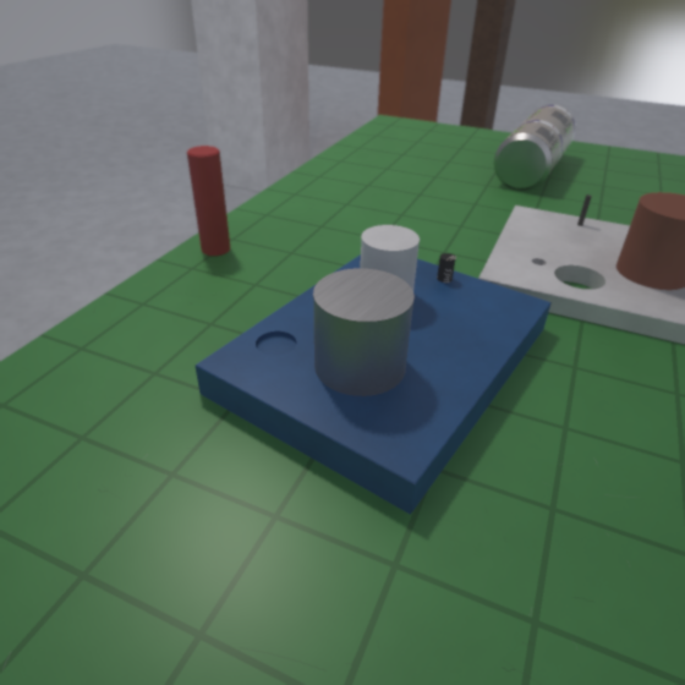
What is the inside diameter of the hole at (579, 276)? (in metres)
0.033
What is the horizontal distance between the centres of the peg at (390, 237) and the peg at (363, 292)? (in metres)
0.069
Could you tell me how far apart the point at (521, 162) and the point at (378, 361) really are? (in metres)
0.348
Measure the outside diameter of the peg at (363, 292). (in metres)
0.046
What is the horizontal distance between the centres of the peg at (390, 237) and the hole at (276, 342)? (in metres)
0.079
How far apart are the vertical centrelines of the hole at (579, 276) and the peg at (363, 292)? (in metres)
0.184
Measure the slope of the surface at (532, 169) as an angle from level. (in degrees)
90
